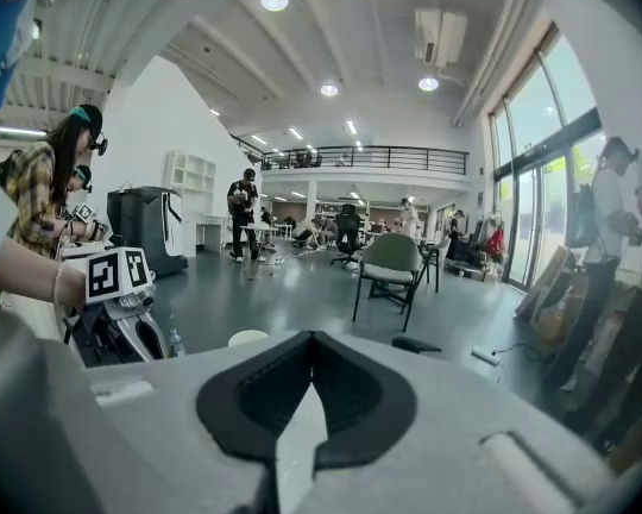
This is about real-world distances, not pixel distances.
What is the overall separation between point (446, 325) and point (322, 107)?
7.241 m

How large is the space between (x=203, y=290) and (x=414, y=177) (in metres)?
5.868

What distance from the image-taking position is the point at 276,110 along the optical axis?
565.9 centimetres

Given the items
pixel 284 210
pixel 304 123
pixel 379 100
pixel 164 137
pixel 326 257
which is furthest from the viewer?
pixel 284 210

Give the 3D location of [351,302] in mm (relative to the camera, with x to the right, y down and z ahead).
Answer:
(323, 490, 1889)

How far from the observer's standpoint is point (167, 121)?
6.370 feet

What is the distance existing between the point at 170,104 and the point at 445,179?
693.6cm

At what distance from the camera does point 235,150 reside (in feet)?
12.023

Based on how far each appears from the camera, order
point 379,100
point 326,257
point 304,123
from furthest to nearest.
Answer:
1. point 304,123
2. point 379,100
3. point 326,257

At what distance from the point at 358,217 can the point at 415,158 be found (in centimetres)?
377.4

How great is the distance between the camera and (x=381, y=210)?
7293 mm

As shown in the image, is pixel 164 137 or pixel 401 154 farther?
pixel 401 154

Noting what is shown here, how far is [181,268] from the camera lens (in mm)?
1923

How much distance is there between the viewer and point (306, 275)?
2.689 meters

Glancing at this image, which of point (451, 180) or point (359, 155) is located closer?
point (451, 180)

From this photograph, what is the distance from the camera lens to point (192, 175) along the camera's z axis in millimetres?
2685

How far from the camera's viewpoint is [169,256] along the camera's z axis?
5.653ft

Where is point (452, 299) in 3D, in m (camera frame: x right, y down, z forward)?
(1.784, 0.597, 2.133)

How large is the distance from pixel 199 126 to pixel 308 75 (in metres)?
4.440

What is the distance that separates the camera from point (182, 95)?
1.982m

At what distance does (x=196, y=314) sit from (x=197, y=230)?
273.9 centimetres

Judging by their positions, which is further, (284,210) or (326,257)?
(284,210)

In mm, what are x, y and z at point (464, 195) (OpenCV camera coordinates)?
(4610, -1879, 4695)
